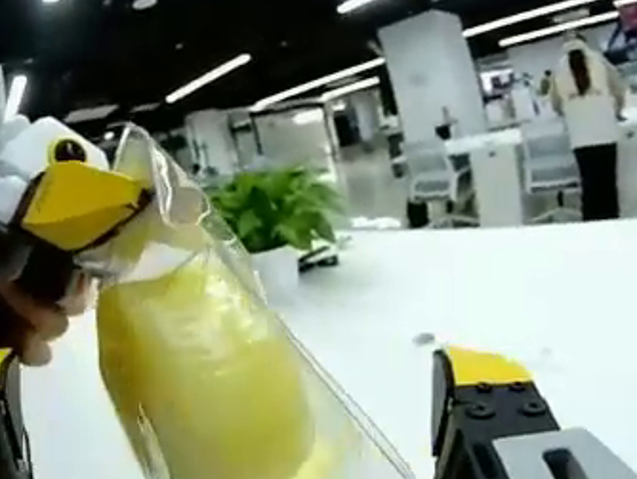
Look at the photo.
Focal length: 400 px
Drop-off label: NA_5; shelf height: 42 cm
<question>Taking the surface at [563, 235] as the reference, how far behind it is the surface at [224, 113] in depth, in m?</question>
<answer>4.43 metres</answer>
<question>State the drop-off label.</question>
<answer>NA_5</answer>
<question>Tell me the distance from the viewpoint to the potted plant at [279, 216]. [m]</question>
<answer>0.88 metres</answer>
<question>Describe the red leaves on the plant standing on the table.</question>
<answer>The plant's leaves are green, not red.</answer>
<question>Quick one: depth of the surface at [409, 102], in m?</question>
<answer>5.32 metres</answer>
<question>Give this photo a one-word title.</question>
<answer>Office</answer>
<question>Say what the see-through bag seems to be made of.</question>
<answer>It seems to be made of clear, thin plastic.</answer>
